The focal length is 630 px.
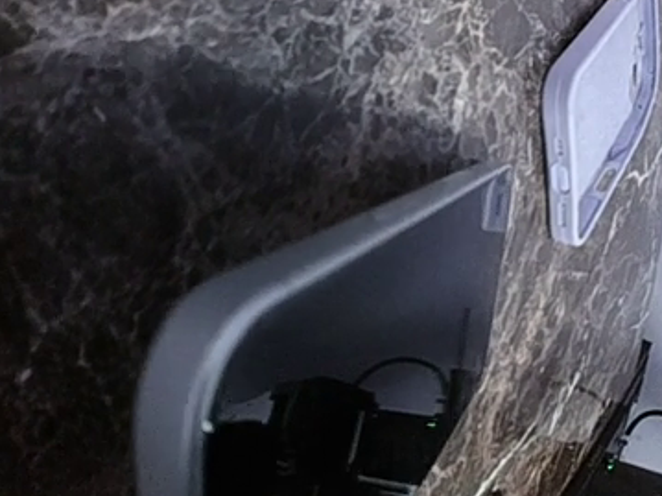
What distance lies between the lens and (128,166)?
0.278ft

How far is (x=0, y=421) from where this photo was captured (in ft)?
0.251

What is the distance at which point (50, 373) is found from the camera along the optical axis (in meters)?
0.082

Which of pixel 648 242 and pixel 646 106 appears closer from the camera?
pixel 646 106

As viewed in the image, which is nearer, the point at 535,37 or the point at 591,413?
the point at 535,37

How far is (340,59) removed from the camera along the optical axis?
11.5cm

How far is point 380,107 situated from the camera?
12.8 centimetres

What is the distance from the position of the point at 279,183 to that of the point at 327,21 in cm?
3.1

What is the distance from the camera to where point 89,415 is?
88mm

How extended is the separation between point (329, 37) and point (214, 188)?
36 mm

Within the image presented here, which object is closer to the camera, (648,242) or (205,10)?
(205,10)

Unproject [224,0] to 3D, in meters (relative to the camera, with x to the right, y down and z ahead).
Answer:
(-0.016, -0.037, 0.090)

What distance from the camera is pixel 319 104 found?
0.114 metres

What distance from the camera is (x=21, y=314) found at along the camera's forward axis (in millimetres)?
76

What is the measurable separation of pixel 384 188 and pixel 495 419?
0.138 meters

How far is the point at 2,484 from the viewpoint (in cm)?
7.8

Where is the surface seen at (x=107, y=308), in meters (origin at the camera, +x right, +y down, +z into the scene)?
(-0.032, 0.009, 0.087)

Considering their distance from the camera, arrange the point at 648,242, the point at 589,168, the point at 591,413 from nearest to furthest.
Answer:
the point at 589,168 < the point at 591,413 < the point at 648,242

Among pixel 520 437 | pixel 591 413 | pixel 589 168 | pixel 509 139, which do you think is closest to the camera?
pixel 509 139

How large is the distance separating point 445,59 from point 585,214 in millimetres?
129

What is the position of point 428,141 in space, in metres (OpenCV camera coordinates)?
(0.023, -0.025, 0.147)

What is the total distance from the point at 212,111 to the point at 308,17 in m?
0.027

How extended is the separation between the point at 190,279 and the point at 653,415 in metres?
0.621
